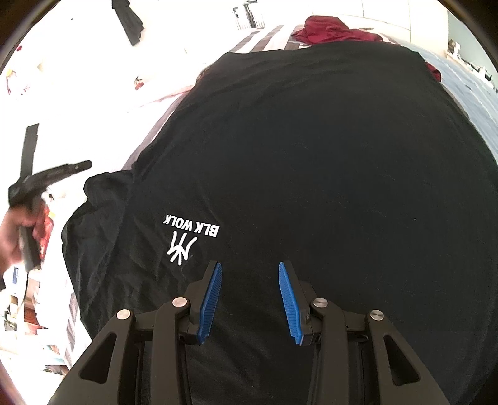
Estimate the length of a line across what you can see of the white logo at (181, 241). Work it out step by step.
Actual size ≈ 2.8 cm
Opposite edges: (175, 258), (186, 232)
Size in the image = √((186 - 175)² + (258 - 232)²) = 28 px
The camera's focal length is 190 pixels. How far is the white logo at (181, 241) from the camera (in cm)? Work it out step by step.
Depth = focal length · actual size / size in the image = 190 · 2.8 / 28 = 19.0 cm
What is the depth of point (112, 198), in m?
0.258
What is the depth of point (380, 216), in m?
0.141
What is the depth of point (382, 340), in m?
0.049
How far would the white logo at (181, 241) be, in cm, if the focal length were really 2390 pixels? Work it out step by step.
Depth = focal length · actual size / size in the image = 2390 · 2.8 / 28 = 239.0 cm
